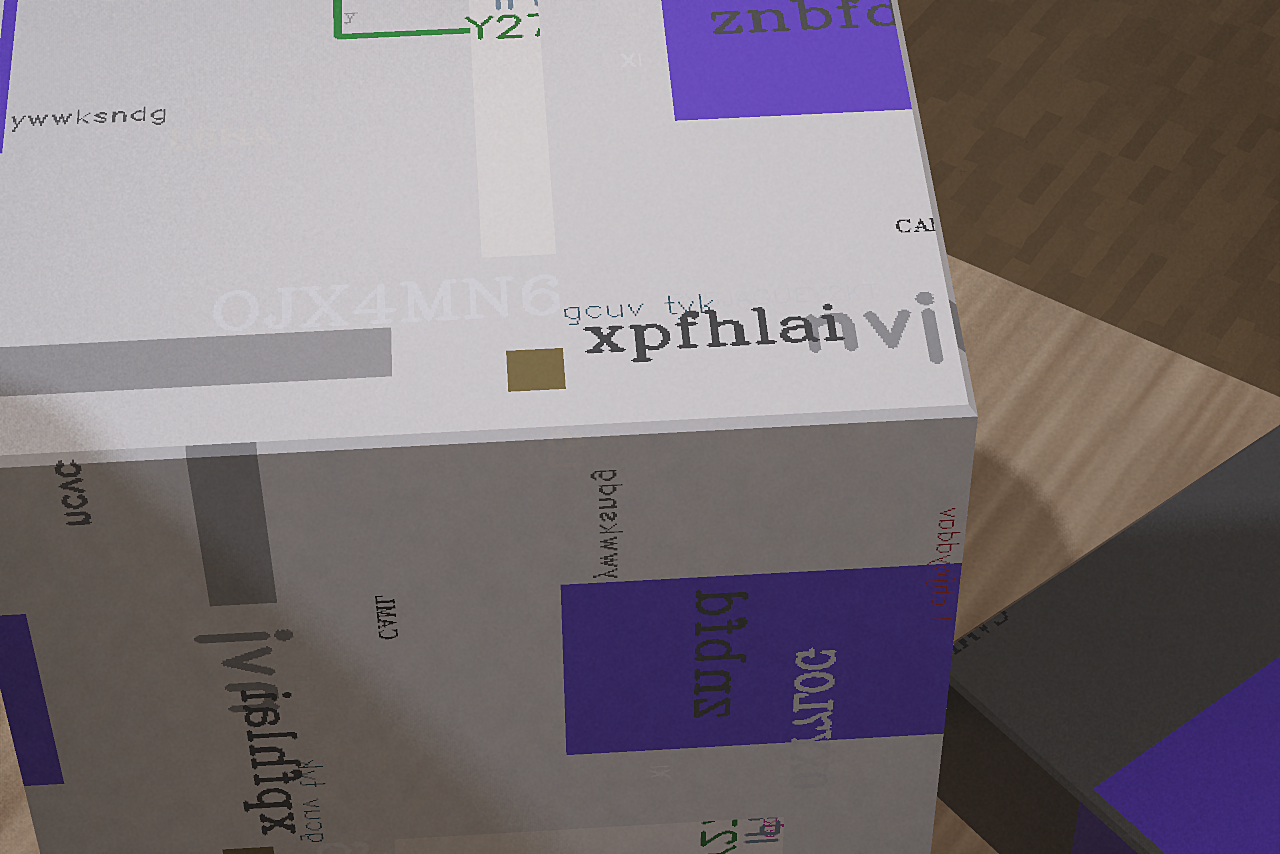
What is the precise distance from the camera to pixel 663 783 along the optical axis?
328 mm

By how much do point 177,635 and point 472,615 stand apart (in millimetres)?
28

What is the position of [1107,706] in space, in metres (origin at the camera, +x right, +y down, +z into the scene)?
(0.065, 0.039, 0.439)

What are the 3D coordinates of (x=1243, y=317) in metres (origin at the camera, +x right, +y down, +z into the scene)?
(0.345, -0.063, 1.813)

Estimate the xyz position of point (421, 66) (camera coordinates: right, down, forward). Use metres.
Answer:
(-0.022, -0.037, 0.323)

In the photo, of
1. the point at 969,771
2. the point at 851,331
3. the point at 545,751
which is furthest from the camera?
the point at 969,771

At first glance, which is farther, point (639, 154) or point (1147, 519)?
point (1147, 519)

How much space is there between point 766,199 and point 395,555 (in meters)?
0.050

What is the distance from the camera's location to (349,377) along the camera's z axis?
0.962 feet

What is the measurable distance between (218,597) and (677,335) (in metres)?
0.050

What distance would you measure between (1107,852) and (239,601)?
0.550ft

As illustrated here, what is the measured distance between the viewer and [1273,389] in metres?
1.774

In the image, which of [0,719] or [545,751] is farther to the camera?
[0,719]

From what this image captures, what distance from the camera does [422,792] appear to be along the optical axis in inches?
12.86

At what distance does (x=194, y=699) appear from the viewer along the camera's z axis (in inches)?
12.32

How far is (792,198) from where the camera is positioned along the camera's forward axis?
12.19 inches

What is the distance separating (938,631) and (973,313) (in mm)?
223

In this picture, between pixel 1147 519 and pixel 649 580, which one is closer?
pixel 649 580

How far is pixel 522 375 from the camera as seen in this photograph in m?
0.293

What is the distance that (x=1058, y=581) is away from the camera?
1.491 ft

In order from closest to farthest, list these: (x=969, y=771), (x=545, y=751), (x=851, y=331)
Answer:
(x=851, y=331) → (x=545, y=751) → (x=969, y=771)

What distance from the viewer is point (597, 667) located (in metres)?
0.314

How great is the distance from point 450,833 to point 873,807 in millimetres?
45
